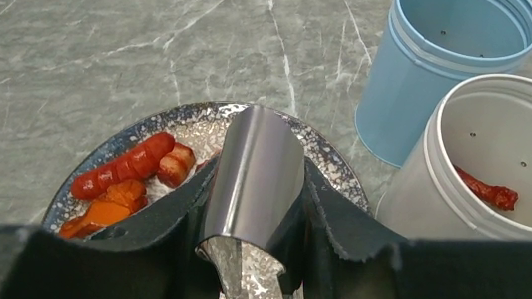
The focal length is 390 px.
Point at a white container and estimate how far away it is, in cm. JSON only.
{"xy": [509, 129], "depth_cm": 28.0}
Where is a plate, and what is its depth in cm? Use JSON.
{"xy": [199, 124], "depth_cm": 38.3}
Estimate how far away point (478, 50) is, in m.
0.351
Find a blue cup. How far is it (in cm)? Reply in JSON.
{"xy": [460, 24], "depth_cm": 35.1}
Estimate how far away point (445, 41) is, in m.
0.371
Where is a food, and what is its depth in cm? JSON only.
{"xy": [137, 164], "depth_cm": 33.4}
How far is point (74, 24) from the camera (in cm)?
47.4
